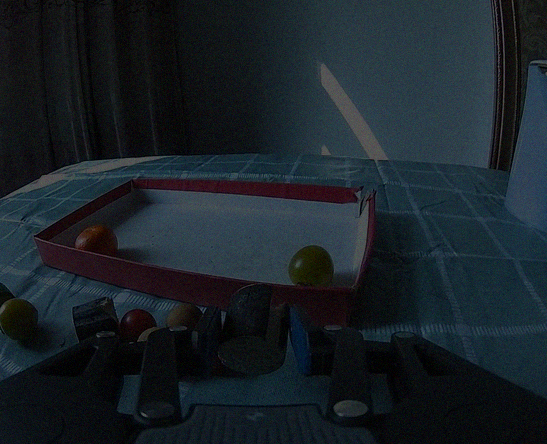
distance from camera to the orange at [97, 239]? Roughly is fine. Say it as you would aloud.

eleven inches

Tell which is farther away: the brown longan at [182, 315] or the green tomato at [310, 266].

the green tomato

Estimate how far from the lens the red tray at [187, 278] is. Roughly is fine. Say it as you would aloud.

nine inches

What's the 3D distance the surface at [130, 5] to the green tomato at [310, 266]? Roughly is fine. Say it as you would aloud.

fifty-two inches

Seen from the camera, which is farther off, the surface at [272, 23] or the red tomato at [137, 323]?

the surface at [272, 23]

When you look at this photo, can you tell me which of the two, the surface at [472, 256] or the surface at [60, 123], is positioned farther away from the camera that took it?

the surface at [60, 123]

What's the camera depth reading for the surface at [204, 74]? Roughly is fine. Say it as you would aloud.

forty-nine inches

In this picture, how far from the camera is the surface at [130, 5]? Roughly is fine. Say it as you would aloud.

forty inches

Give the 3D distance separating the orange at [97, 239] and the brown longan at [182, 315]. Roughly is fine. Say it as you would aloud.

six inches

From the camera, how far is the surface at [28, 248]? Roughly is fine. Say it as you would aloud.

thirteen inches

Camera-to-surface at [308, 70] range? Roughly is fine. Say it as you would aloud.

forty-two inches

